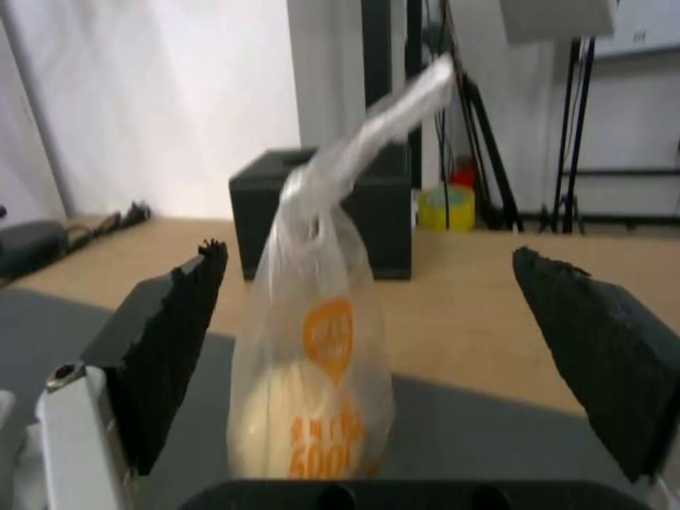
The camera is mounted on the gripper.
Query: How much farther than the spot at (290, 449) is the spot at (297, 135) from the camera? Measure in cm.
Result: About 34.1cm.
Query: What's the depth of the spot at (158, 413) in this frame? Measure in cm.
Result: About 8.4cm.
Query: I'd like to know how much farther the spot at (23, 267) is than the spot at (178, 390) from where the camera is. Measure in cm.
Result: About 41.3cm.
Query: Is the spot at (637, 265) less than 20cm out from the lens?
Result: Nope.
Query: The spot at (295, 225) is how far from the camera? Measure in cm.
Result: About 15.6cm.
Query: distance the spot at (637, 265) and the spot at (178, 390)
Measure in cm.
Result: About 45.8cm.
